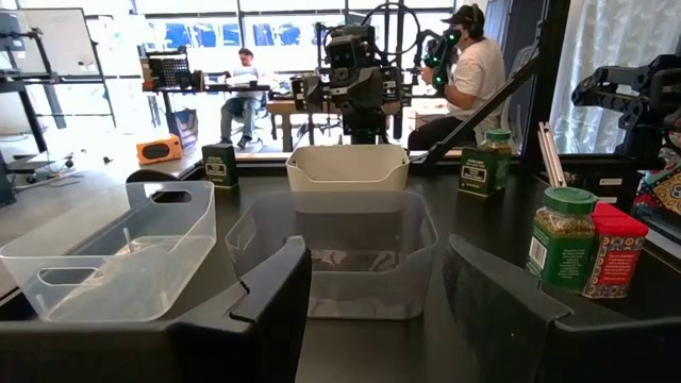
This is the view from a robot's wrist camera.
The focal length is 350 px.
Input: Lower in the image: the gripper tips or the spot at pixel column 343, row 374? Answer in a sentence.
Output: The spot at pixel column 343, row 374 is lower in the image.
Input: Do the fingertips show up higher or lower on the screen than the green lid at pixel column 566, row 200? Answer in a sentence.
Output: In the 2D image, the fingertips appear lower than the green lid at pixel column 566, row 200.
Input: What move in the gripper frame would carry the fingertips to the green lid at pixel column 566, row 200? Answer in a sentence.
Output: In the end effector's own frame, reaching the green lid at pixel column 566, row 200 takes a move of 21.7 cm to the right, 6.8 cm down and 23.0 cm forward.
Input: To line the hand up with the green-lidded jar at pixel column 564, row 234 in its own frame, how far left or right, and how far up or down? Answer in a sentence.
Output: The alignment correction needed for the green-lidded jar at pixel column 564, row 234 in the gripper's own frame is 21.7 cm to the right and 10.3 cm down.
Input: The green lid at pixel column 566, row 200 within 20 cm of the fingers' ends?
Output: no
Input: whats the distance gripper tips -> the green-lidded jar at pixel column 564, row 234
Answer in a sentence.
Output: The separation between the fingertips and the green-lidded jar at pixel column 564, row 234 measures 32.6 cm.
